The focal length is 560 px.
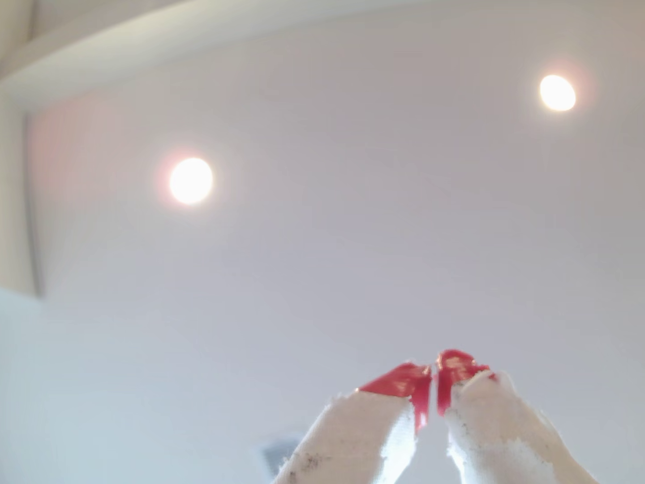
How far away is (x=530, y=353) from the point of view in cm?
60.0

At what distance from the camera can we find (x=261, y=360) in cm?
62.1

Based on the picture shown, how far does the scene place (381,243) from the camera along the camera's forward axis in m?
0.619

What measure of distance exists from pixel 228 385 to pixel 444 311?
0.870 ft

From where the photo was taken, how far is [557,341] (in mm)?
598

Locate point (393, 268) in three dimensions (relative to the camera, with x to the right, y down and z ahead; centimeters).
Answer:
(7.9, 2.9, 61.7)

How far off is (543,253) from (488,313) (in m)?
0.096

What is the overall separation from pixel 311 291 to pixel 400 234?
4.66 inches

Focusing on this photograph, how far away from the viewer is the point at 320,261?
0.623 metres

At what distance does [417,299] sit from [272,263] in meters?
0.168

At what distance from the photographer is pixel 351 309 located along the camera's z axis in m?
0.618

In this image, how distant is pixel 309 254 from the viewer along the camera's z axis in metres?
0.624

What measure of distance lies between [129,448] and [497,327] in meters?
0.488

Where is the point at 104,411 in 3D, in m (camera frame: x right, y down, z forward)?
(-0.292, 0.217, 0.631)

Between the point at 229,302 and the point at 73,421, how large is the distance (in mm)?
294

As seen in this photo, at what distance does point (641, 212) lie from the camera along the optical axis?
1.953ft

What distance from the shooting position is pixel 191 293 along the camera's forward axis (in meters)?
0.631

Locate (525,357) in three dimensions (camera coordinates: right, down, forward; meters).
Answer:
(0.234, 0.136, 0.600)
